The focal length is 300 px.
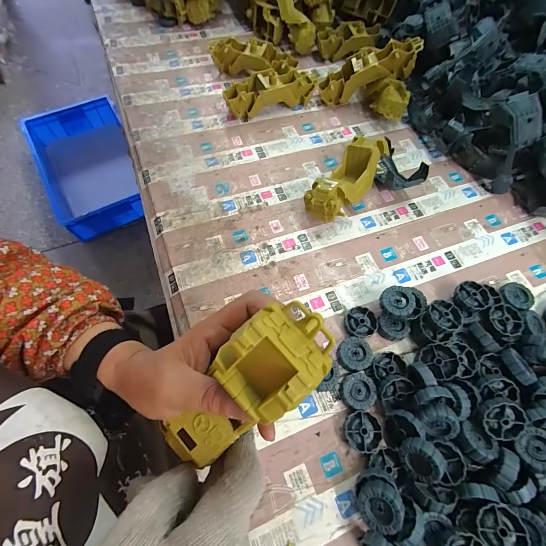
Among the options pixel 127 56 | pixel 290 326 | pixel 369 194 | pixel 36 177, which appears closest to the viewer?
pixel 290 326

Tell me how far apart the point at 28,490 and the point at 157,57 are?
73.1 centimetres

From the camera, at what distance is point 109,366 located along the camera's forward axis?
24.3 centimetres

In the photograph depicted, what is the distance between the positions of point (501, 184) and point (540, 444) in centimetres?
36.7

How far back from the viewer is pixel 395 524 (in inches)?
10.24

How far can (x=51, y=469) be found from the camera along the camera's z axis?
21.1 centimetres

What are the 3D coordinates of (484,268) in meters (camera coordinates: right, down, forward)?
(0.300, -0.007, 0.419)

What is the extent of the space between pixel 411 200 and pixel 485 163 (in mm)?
137

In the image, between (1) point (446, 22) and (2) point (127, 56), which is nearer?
(1) point (446, 22)

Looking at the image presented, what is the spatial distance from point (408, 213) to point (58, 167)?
1.55 meters

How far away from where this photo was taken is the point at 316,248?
1.375 ft

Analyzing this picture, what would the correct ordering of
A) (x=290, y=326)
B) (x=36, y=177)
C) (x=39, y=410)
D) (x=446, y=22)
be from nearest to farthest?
(x=290, y=326) → (x=39, y=410) → (x=446, y=22) → (x=36, y=177)

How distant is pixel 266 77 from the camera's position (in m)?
0.54

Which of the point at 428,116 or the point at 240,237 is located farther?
the point at 428,116

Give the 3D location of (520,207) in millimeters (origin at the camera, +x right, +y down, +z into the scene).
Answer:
(399, -106, 477)

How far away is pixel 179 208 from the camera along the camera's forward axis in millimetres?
440

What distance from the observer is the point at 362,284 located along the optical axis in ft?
1.30

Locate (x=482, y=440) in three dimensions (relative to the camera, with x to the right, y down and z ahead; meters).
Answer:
(0.212, 0.169, 0.299)

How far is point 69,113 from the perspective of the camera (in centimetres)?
141.0

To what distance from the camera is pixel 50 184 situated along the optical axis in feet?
4.15

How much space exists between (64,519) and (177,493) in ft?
0.29

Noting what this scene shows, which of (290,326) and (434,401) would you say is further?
(434,401)

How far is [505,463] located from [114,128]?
181.3 centimetres
